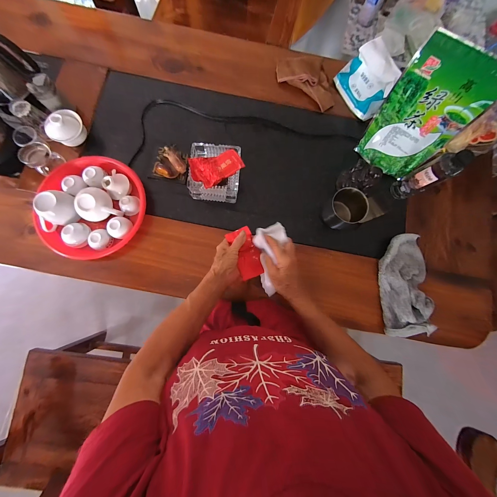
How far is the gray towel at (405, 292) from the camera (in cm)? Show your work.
Endpoints: (397, 235), (411, 336)
True size: about 25.4 cm
Size in pixels = sqrt((411 - 397)^2 + (336 - 235)^2) = 102 px
Focal length: about 210 px
Distance from the camera = focal length * true size / size in pixels = 210 * 25.4 / 102 = 52.3 cm
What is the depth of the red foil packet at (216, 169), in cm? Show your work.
Endpoints: (190, 175), (244, 164)
True size: about 13.0 cm
Size in pixels = sqrt((244 - 190)^2 + (175 - 164)^2) = 55 px
Distance from the camera = focal length * true size / size in pixels = 210 * 13.0 / 55 = 49.6 cm
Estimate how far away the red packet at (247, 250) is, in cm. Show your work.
Endpoints: (237, 229), (256, 277)
True size: about 11.4 cm
Size in pixels = sqrt((256 - 237)^2 + (277 - 229)^2) = 52 px
Distance from the camera = focal length * true size / size in pixels = 210 * 11.4 / 52 = 46.0 cm
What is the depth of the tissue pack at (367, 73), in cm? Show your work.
Endpoints: (389, 53), (345, 103)
True size: about 17.8 cm
Size in pixels = sqrt((389 - 345)^2 + (103 - 53)^2) = 67 px
Distance from the camera = focal length * true size / size in pixels = 210 * 17.8 / 67 = 55.8 cm
